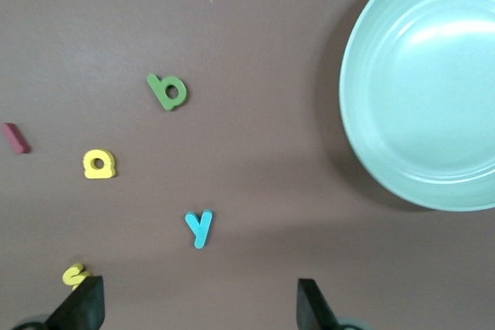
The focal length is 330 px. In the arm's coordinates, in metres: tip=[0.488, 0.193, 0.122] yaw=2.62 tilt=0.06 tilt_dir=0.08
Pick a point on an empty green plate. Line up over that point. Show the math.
Empty green plate: at (427, 89)
Spot straight below the gripper: (218, 212)
Offset right in the image ≈ 0.171 m
Offset up in the image ≈ 0.103 m
Image right, in the arm's axes = (cos(yaw), sin(yaw)) = (cos(2.62), sin(2.62)) = (-0.867, 0.498)
Image up, in the arm's axes = (-sin(yaw), cos(yaw)) = (-0.498, -0.867)
Move = offset right × image right + offset up × image up = 0.171 × (-0.867, 0.498) + 0.103 × (-0.498, -0.867) = (-0.200, -0.004) m
Target = tip + move = (0.488, 0.193) + (-0.200, -0.004) = (0.288, 0.189) m
Distance to move = √((-0.200)² + (-0.004)²) = 0.200 m
Already lined up (within 0.02 m)? 0.200 ≥ 0.02, so no
